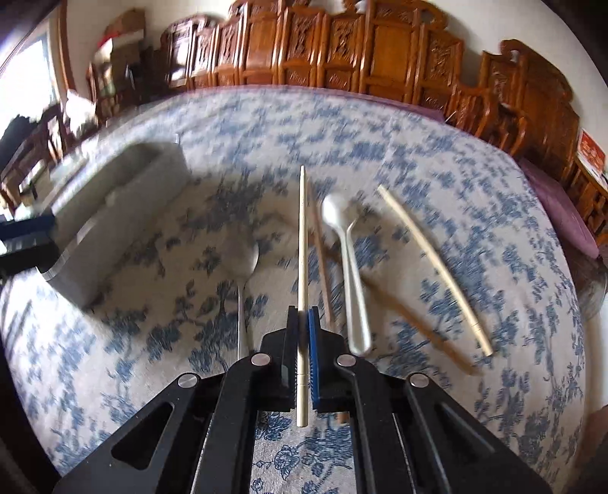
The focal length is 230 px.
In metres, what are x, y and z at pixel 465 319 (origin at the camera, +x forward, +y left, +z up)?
(0.144, -0.126, -0.049)

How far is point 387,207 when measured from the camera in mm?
219

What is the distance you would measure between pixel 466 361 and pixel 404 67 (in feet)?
3.96

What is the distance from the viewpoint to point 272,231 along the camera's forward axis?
198mm

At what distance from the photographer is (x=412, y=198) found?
9.04 inches

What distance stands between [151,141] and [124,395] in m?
0.29

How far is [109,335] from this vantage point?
0.13 meters

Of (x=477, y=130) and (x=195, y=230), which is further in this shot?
(x=477, y=130)

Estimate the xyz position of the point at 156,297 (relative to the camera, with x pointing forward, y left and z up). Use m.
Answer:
(0.157, 0.115, -0.033)

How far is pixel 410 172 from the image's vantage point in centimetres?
26.3

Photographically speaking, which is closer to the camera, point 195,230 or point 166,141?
point 195,230

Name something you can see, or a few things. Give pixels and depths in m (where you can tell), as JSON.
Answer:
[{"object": "cream chopstick", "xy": [302, 228]}, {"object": "white spoon", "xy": [334, 213], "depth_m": 0.188}, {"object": "metal spoon", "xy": [245, 258], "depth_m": 0.181}]

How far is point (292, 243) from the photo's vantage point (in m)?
0.19

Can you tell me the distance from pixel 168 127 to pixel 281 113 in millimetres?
255

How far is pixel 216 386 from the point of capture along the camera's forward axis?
0.233 ft

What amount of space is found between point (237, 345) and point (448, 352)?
14.4 centimetres

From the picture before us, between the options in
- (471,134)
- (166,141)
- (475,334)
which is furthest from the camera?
(471,134)

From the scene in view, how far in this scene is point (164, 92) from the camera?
123.8cm
